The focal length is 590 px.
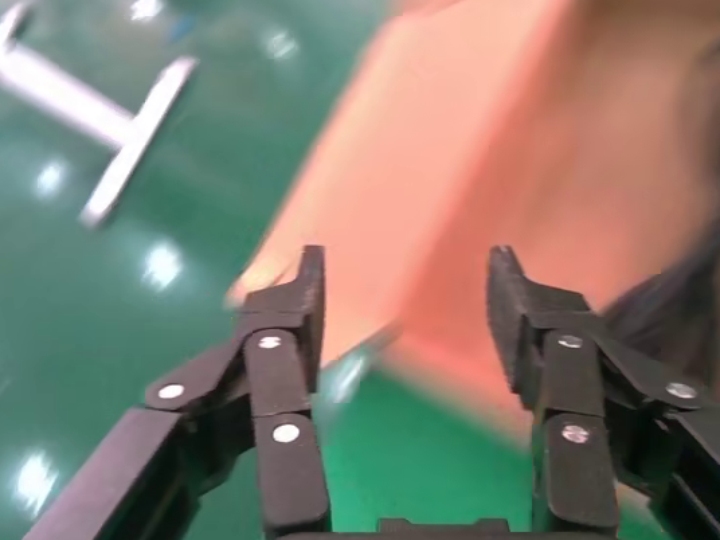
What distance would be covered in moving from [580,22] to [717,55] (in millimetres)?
74

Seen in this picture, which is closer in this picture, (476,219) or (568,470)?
(568,470)

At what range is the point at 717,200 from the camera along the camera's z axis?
278 millimetres

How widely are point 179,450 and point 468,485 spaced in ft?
0.793

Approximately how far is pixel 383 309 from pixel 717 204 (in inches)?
6.71

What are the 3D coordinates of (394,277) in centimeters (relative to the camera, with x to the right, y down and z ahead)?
(1.8, 0.4, 30.4)

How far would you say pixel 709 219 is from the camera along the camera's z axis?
277mm

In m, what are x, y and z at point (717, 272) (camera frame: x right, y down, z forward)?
(0.161, 0.001, 0.258)

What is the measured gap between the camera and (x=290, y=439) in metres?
0.092

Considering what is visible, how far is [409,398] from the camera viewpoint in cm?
33.5

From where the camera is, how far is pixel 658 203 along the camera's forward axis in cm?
29.5

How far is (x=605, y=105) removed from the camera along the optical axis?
0.323m

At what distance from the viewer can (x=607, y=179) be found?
31.1cm

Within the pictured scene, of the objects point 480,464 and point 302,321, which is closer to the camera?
point 302,321

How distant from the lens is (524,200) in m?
0.330

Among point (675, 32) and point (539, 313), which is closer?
point (539, 313)

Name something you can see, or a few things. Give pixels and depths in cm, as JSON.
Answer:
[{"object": "box", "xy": [525, 118], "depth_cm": 32.2}]

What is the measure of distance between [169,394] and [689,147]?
11.34 inches
